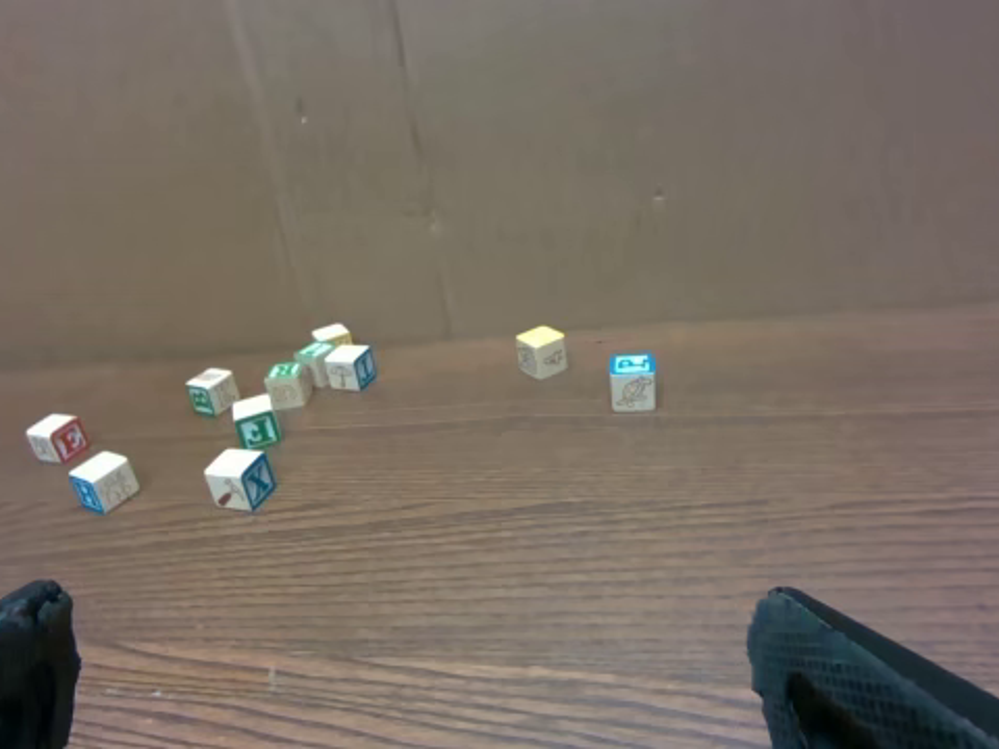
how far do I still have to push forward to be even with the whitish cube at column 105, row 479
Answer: around 0.327 meters
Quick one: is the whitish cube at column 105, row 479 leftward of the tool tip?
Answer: yes
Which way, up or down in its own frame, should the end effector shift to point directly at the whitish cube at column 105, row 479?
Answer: down
